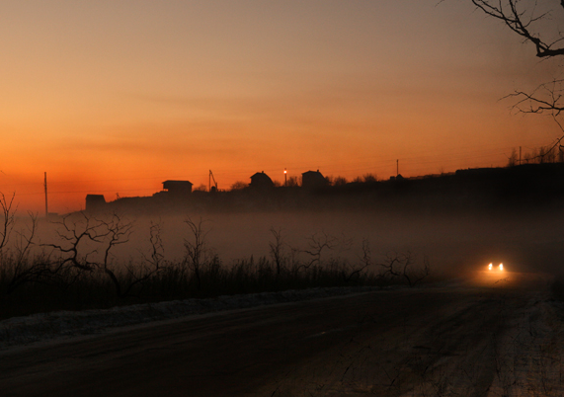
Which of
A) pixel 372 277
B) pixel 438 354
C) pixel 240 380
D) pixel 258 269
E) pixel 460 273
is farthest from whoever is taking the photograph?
pixel 460 273

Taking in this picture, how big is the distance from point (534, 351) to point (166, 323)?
7.89 metres

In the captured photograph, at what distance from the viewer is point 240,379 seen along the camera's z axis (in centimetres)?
707

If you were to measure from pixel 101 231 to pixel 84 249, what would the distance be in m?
1.06

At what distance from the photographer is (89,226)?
16.7 meters

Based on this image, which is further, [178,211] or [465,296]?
[178,211]

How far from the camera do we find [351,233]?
59.4 meters

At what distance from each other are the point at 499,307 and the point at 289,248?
1514 centimetres

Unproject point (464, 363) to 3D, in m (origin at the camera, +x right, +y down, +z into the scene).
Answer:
(3.01, 2.74, 8.43)

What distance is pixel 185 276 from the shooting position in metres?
18.9

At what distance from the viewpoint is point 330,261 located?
3147cm

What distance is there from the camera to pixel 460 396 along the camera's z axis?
6.74 meters

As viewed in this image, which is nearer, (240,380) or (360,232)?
(240,380)

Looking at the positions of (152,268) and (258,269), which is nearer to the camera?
(152,268)

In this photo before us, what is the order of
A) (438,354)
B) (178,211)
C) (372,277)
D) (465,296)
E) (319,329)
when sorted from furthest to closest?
1. (178,211)
2. (372,277)
3. (465,296)
4. (319,329)
5. (438,354)

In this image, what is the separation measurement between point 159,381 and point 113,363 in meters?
1.26

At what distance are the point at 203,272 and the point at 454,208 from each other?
48.1 metres

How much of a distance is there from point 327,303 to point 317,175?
59.3 metres

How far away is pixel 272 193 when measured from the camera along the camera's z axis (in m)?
66.2

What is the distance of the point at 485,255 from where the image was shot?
60.0 metres

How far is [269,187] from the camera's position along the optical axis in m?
67.3

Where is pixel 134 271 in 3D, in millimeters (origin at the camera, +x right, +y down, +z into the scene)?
(-5643, 2791, 18560)

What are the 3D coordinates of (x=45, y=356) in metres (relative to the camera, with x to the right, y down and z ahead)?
(-3.95, 2.64, 7.97)
